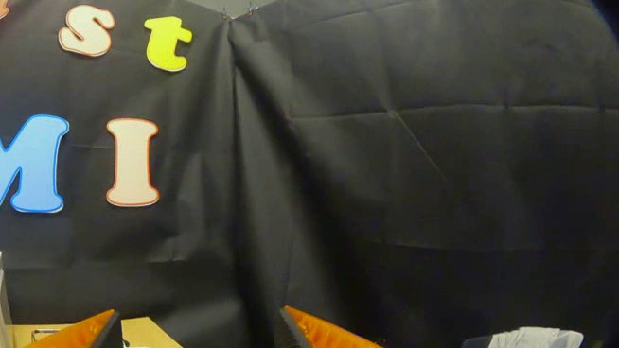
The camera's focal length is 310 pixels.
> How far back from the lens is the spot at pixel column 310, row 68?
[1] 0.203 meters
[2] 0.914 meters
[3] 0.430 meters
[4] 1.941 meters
[2] 0.914 meters
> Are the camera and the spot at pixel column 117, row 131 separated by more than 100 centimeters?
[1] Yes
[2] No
[2] No
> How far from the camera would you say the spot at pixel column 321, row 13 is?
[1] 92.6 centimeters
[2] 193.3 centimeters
[1] 92.6 centimeters
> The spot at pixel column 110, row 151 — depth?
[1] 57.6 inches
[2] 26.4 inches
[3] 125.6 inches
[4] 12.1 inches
[2] 26.4 inches
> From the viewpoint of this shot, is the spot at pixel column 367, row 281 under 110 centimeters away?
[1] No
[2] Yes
[2] Yes
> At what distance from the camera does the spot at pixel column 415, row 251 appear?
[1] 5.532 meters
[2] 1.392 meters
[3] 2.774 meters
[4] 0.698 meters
[4] 0.698 meters
